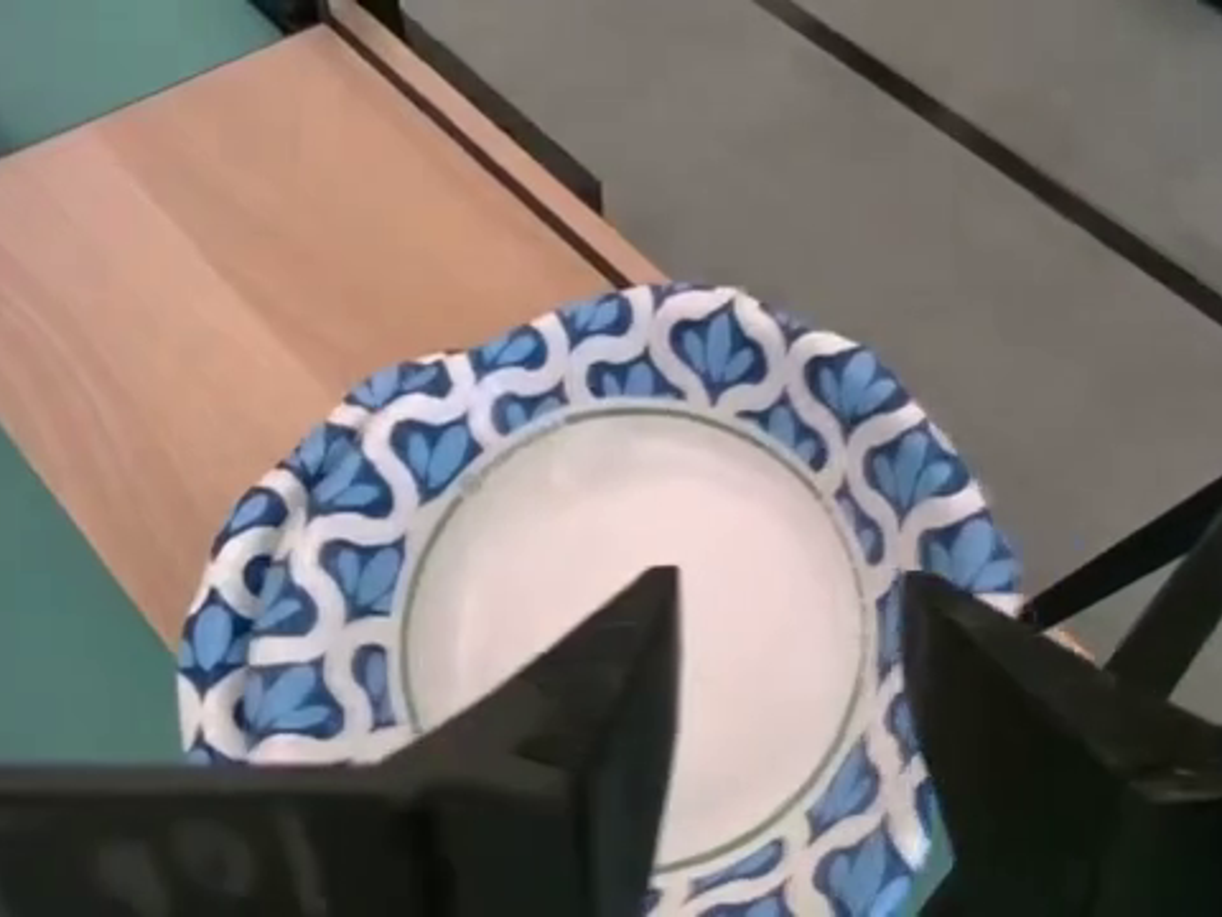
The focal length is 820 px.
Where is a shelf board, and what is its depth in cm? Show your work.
Position in the image: (222, 230)
Endpoints: (12, 439), (417, 109)
Apparent size = √((417 - 12)² + (439 - 109)²) = 522 px
Real size ≈ 22.3 cm
Distance from the camera = focal length · real size / apparent size = 820 · 22.3 / 522 = 35.0 cm
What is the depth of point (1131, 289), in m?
1.603
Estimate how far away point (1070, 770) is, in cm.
6.4
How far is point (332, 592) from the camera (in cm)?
22.6
